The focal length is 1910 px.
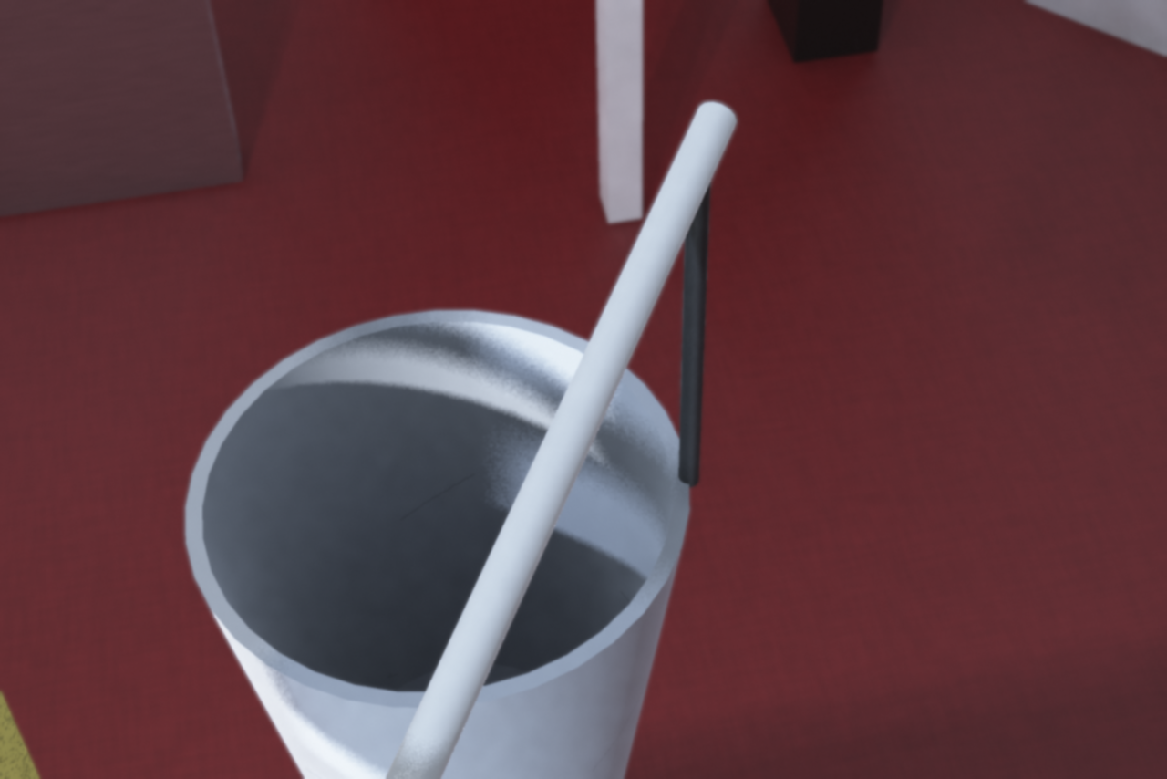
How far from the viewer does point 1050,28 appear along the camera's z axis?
2.281 meters

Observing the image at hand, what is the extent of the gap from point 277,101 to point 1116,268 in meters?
0.966

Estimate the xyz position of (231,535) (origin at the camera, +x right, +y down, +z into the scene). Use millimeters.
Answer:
(-65, 27, 351)

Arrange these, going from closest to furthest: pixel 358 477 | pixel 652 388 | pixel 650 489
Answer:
pixel 650 489, pixel 358 477, pixel 652 388

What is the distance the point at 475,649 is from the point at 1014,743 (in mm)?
1476

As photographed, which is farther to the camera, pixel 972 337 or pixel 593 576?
pixel 972 337

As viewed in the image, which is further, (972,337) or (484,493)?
(972,337)

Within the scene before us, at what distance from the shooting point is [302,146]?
216.8 centimetres

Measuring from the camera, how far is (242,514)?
0.357 m

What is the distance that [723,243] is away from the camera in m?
2.050

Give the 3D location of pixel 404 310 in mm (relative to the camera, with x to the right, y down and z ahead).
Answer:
(-187, -82, 1993)

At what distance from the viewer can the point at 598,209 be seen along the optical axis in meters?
2.089

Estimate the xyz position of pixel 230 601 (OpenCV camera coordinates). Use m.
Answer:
(-0.063, 0.038, 0.338)

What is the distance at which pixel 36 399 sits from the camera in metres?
1.922

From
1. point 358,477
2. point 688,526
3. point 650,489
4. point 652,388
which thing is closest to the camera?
point 650,489

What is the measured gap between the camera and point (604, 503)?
14.86 inches

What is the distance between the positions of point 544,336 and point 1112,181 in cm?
185.0

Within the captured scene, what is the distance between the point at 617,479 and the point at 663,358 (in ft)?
5.161

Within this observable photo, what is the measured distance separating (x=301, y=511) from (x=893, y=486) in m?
1.492

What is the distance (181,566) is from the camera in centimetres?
177.9

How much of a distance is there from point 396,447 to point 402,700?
0.084 meters

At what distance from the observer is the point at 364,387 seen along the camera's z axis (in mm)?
371
